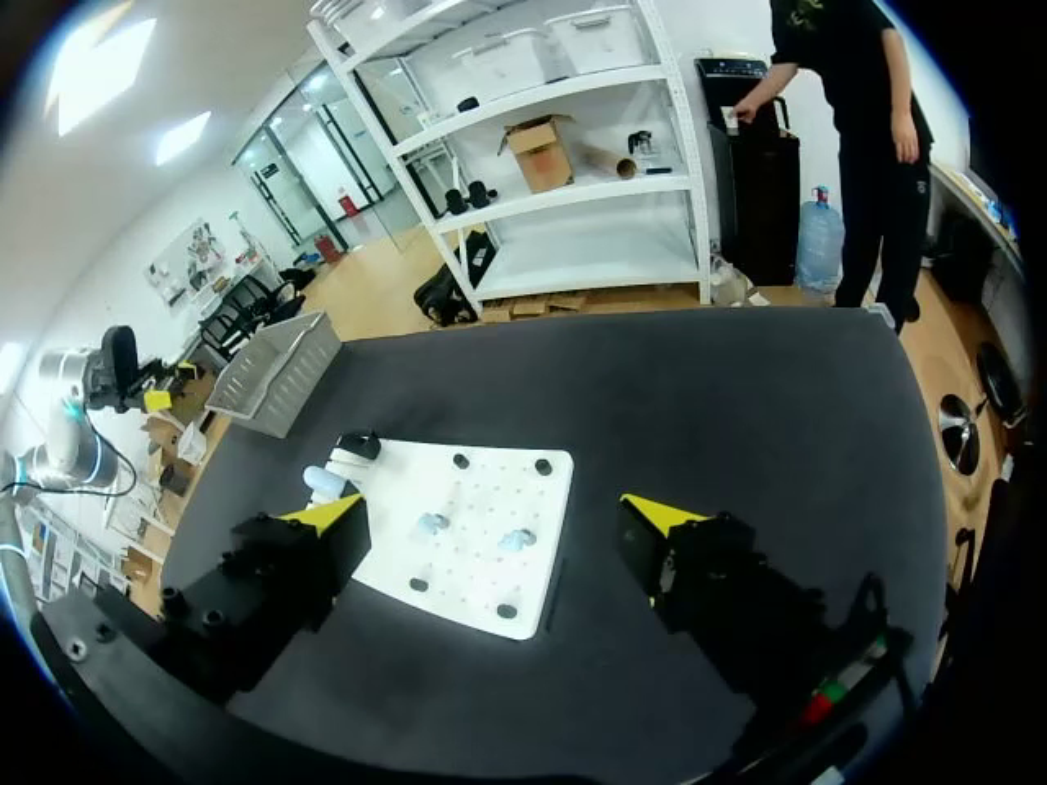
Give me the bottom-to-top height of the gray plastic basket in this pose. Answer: 8.1 cm
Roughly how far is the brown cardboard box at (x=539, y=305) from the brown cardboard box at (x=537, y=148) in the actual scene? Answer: 76.6 cm
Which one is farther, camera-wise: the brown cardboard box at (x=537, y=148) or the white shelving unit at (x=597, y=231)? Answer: The white shelving unit
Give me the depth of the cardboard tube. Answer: 105.0 cm
